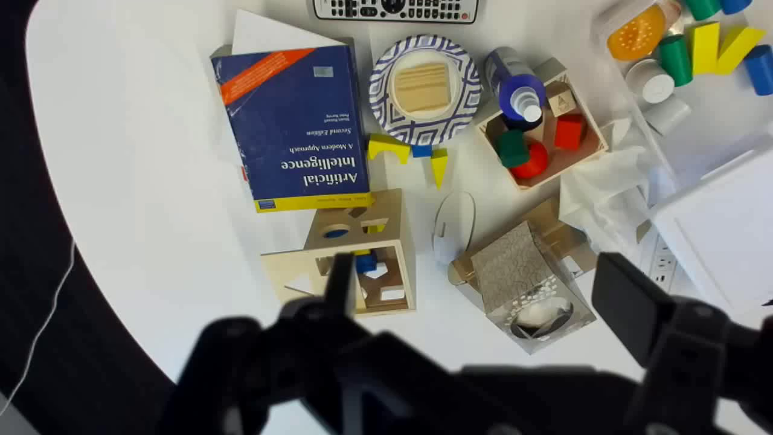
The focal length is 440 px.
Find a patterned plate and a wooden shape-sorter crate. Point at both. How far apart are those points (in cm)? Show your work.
Patterned plate: at (386, 109), depth ≈ 62.9 cm
Wooden shape-sorter crate: at (362, 224), depth ≈ 64.9 cm
Gap across the image ≈ 16.8 cm
Depth gap = 64.9 − 62.9 = 2.0 cm
Straight-line distance = √(gap across the image² + depth gap²) = √(16.8² + 2.0²) = 16.9 cm
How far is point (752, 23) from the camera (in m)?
0.572
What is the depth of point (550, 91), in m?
0.603
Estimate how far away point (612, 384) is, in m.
0.092
